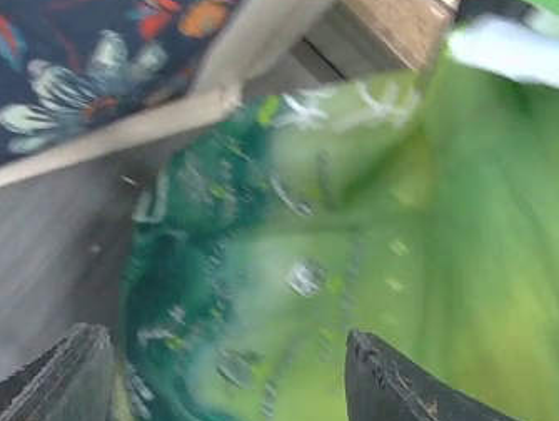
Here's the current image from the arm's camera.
* **camera range to the pouch at (406, 274):** 21.9 centimeters
* **how much farther pixel (162, 91) is than pixel (463, 126):** 10.3 centimeters
* **nearer the camera, pixel (201, 182) or pixel (548, 69):** pixel (548, 69)
* **depth at pixel (392, 326):** 21.3 centimeters
